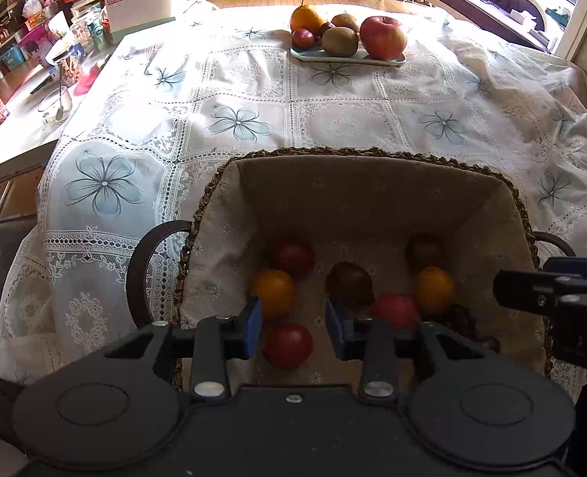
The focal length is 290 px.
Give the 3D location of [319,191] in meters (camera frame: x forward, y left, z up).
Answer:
(0.209, -0.019, 0.034)

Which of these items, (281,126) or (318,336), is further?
(281,126)

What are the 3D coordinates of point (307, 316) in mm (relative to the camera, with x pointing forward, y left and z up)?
(230, -11, -64)

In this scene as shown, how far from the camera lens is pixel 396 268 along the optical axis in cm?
24.3

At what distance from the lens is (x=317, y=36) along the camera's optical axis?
0.398 meters

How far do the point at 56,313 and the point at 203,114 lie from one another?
0.924 feet

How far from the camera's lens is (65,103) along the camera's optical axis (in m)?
0.525

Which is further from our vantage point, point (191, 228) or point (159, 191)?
point (159, 191)

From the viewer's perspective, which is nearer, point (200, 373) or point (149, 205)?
point (200, 373)

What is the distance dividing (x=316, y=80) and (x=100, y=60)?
0.789m

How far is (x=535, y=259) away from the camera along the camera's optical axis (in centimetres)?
15.5

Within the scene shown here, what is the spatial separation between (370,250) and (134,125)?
0.976 ft

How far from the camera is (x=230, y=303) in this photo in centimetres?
19.0

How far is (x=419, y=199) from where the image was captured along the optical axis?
210mm

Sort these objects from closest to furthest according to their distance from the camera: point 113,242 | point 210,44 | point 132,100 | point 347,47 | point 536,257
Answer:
1. point 536,257
2. point 113,242
3. point 132,100
4. point 347,47
5. point 210,44

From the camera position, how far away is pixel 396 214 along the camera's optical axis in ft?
0.734

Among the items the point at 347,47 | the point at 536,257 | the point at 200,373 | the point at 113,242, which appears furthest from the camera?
the point at 347,47

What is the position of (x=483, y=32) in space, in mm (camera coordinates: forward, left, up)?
(540, -557, 608)

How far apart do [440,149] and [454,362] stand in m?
0.301

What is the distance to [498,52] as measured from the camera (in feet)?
1.393

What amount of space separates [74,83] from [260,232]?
940mm

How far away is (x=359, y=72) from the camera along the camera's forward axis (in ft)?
1.225

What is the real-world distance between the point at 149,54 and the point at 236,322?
53.2 cm
